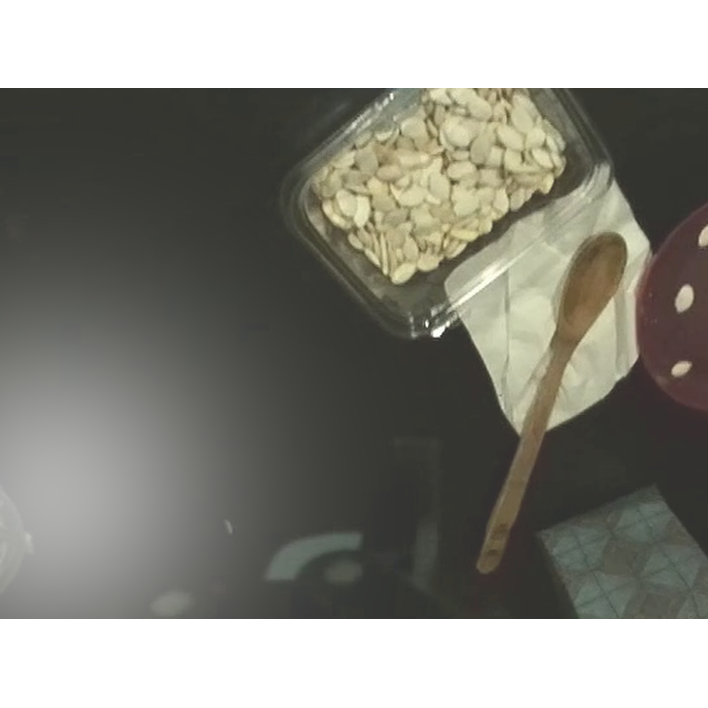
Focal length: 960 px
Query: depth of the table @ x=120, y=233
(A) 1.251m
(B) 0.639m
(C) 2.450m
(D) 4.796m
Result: B
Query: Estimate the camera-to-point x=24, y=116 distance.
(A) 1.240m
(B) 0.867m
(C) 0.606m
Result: C
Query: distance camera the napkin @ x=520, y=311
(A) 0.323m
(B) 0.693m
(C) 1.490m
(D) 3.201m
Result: B
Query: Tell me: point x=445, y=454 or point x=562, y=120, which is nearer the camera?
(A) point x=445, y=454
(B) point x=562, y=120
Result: B
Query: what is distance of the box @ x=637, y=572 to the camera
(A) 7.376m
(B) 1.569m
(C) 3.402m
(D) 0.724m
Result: D
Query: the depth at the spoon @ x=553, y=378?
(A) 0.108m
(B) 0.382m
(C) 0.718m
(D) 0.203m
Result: C
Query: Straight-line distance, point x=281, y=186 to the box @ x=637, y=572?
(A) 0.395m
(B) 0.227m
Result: A
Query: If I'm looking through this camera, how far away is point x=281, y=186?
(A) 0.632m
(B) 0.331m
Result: A
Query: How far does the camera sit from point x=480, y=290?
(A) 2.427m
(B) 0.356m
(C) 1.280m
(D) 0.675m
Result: D
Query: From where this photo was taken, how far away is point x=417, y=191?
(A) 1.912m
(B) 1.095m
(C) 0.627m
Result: C
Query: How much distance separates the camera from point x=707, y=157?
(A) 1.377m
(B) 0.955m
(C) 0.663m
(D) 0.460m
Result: C
